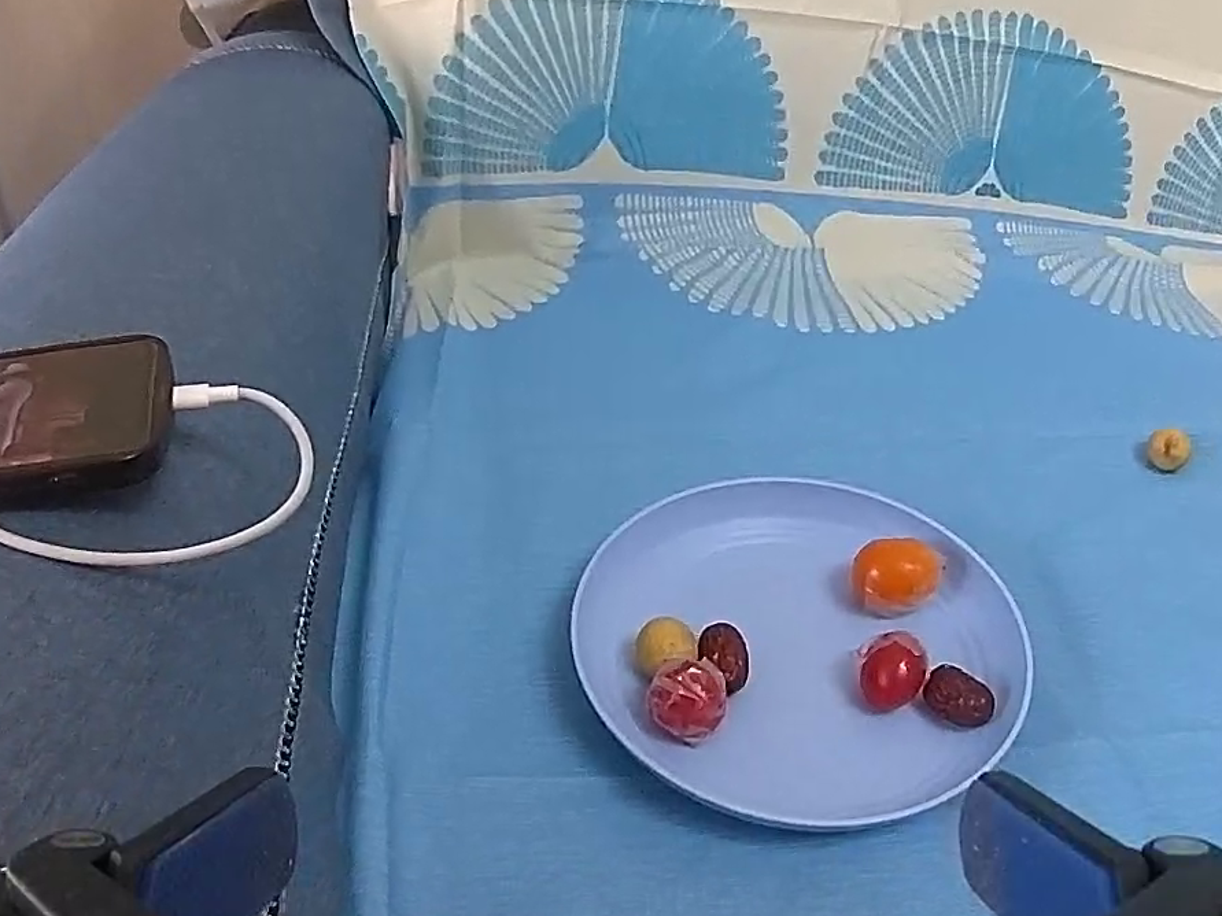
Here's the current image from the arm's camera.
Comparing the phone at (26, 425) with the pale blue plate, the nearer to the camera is the phone.
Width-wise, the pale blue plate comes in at 0.199 m.
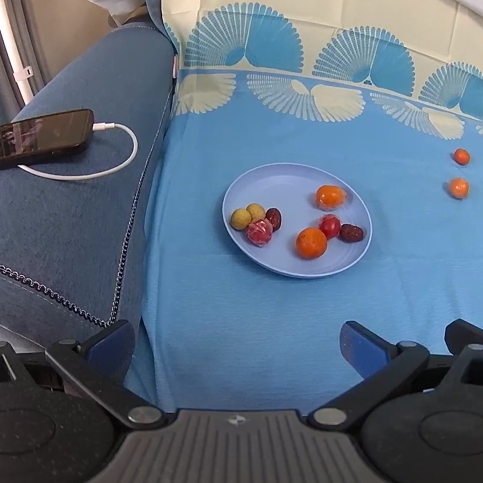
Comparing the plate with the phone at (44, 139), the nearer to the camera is the phone.
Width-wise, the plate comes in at 0.199 m.
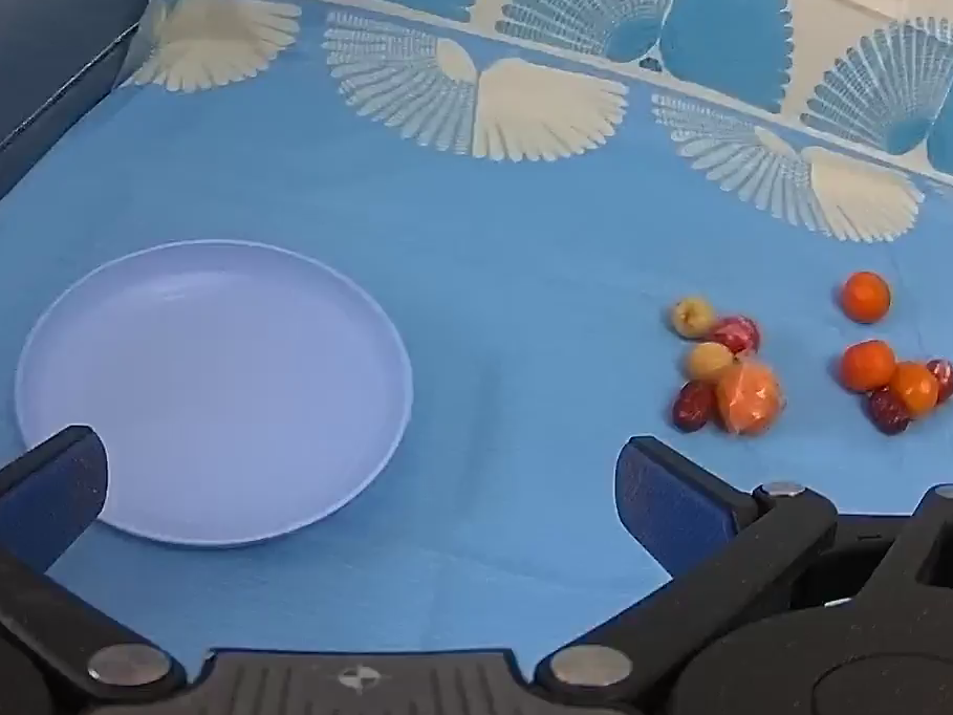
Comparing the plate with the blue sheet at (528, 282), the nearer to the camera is the plate.
